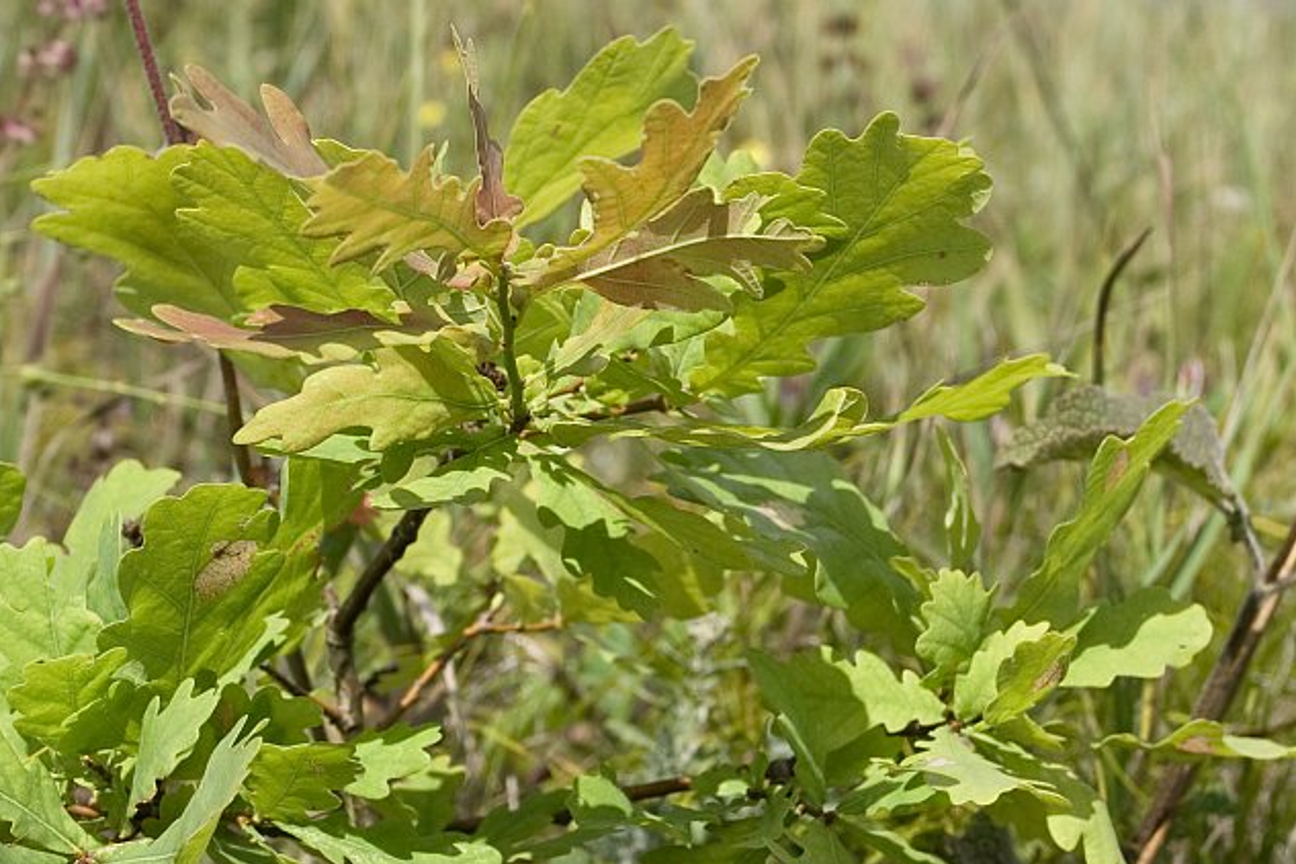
Could you estimate how far the yellow-green leaf at 375,402 is from the camera?
1: 107.6 cm 2: 71.7 cm
2
